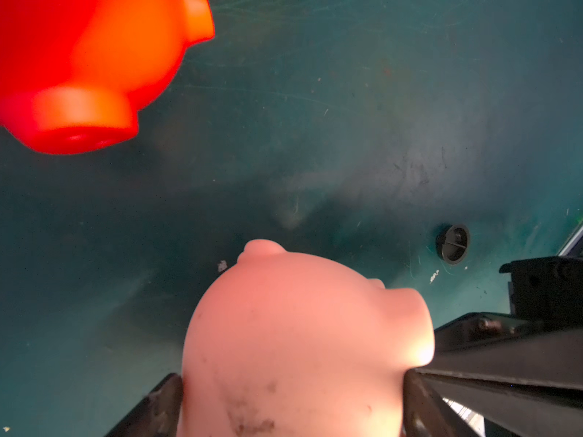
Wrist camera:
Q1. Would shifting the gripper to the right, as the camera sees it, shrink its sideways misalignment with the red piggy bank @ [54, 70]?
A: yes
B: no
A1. B

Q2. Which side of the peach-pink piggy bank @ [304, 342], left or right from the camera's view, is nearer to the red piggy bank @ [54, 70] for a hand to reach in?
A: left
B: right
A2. A

